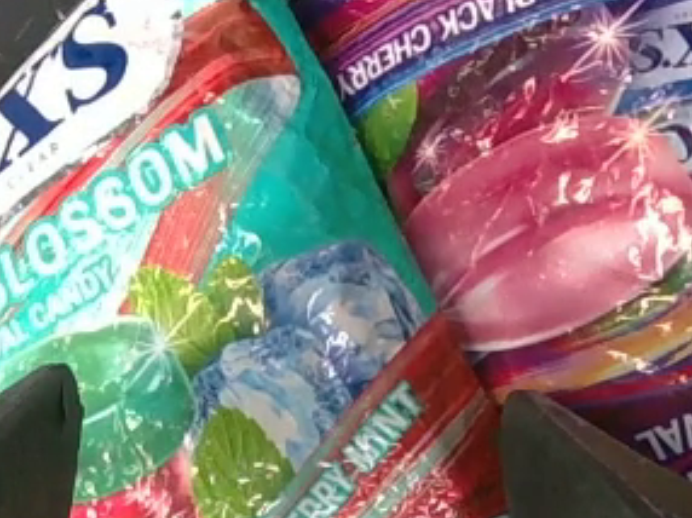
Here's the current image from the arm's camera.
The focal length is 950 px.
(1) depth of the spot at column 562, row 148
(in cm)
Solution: 14.8 cm.
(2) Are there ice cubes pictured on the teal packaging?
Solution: Yes, blue ice cubes are pictured on it.
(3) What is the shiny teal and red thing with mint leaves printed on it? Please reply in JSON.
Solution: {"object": "bag of candy"}
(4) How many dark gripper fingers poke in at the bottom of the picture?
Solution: There are two dark gripper fingers.
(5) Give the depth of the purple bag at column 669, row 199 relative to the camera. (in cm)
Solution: 13.9 cm.
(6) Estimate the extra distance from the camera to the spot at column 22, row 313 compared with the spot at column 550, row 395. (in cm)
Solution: 2.5 cm more distance.
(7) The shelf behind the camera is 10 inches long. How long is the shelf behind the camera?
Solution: The shelf behind the camera is 10 inches long.
